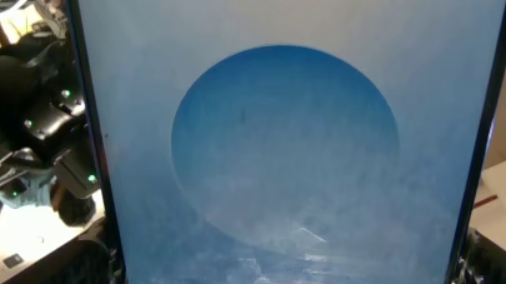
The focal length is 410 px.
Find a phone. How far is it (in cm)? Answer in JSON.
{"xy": [292, 4], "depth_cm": 6.8}
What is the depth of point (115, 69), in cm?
7.3
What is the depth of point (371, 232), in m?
0.086
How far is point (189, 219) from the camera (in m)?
0.085
